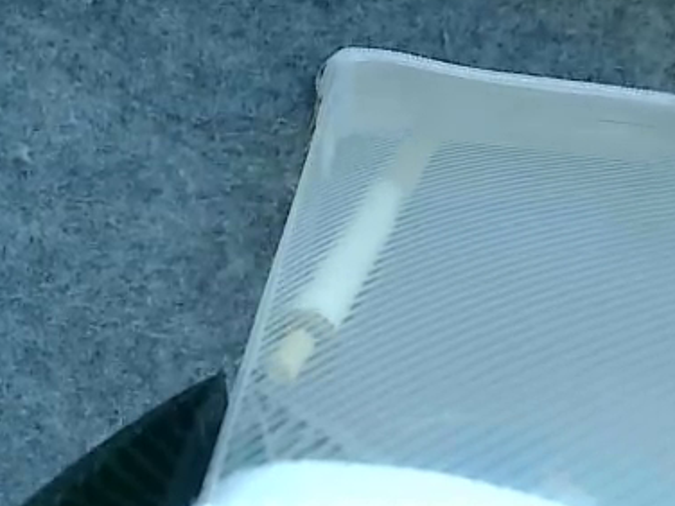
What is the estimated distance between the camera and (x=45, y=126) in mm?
252

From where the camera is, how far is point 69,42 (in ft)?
0.831

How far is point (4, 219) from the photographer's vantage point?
25.1 centimetres

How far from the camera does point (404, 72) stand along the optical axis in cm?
26.0

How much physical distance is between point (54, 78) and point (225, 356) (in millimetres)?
104

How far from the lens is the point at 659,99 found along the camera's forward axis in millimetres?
268

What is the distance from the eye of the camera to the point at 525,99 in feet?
0.843

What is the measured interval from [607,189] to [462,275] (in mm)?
51

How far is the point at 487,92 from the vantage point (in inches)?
10.09

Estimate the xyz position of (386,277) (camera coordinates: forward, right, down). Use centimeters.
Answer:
(24.8, 1.5, 0.7)

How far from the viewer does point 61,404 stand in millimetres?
253

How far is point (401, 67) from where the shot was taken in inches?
10.27

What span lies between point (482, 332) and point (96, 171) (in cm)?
13.1

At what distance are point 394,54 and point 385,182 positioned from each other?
0.045m

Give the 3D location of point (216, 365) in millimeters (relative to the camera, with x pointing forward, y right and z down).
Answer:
(258, -39, 36)

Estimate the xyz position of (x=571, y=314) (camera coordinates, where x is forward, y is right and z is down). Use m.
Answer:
(0.254, 0.070, 0.019)

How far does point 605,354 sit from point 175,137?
5.86 inches

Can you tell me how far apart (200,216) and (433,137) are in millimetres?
77
